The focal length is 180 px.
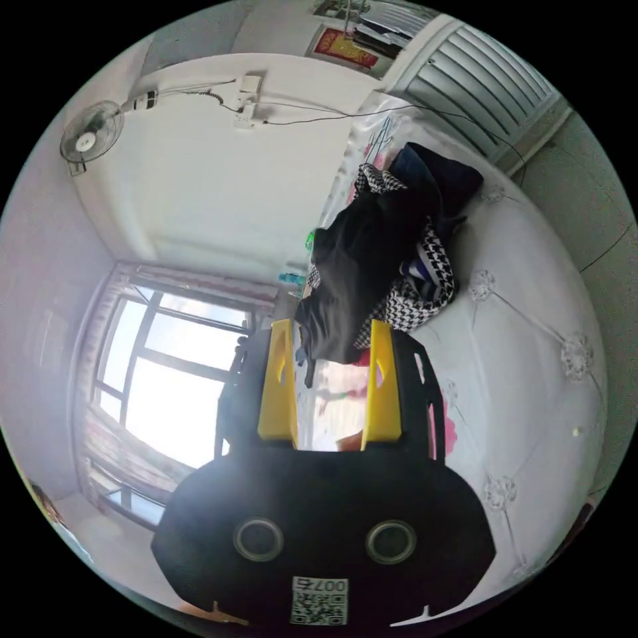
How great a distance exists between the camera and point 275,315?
1.761m

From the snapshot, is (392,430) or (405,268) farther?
(405,268)

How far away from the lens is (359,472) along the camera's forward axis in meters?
0.043

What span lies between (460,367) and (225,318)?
2127mm

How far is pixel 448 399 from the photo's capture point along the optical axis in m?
0.194

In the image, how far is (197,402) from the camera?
62.96 inches

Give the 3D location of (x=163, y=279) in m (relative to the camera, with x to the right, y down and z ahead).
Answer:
(-1.634, -0.469, 1.490)

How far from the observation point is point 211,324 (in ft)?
6.173

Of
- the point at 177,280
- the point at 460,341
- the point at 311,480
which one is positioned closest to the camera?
the point at 311,480

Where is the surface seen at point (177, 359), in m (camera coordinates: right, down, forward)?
(-1.598, 0.387, 1.704)

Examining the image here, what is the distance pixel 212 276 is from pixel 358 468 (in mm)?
2003

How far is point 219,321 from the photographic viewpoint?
1902mm

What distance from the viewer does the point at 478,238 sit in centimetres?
17.1

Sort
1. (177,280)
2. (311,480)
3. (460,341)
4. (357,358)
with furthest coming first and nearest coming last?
(177,280) > (357,358) > (460,341) > (311,480)

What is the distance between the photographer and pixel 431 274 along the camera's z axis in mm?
210

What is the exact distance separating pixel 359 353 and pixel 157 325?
2.445 meters

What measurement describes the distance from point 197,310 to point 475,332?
2.349 metres

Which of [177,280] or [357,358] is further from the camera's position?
[177,280]

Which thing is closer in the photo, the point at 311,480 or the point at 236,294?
the point at 311,480

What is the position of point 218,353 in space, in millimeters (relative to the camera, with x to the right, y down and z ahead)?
(-1122, 321, 1853)

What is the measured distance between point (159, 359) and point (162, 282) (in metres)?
0.868

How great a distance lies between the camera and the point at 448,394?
0.197 metres

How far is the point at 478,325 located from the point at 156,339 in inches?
103.29
